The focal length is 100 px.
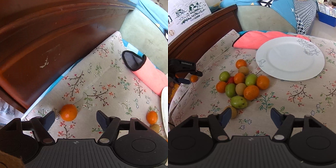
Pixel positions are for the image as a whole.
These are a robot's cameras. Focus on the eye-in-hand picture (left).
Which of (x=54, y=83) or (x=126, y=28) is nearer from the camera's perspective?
(x=54, y=83)

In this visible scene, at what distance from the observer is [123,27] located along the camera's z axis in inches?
13.82

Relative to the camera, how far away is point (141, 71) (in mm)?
237

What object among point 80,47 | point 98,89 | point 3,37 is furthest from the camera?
point 98,89

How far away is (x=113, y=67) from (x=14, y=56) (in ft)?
0.785

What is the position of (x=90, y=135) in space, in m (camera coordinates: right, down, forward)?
(0.014, 0.092, 0.157)

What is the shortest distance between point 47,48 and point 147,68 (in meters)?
0.272

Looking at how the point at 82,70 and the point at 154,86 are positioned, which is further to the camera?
the point at 154,86

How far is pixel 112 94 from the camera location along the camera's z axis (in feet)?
0.687

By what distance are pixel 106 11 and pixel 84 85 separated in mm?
159

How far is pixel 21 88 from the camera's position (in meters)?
0.109

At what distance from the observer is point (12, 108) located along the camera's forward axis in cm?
29.1

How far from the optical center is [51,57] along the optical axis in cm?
12.3

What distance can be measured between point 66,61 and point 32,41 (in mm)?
87

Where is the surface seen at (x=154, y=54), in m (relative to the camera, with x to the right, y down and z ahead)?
(0.317, -0.136, 0.335)

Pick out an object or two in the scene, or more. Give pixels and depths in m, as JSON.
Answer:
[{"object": "pink cloth", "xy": [151, 76], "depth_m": 0.244}, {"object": "small orange", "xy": [68, 112], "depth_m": 0.150}]

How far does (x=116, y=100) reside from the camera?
0.204 metres

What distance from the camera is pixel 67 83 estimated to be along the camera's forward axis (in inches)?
6.48
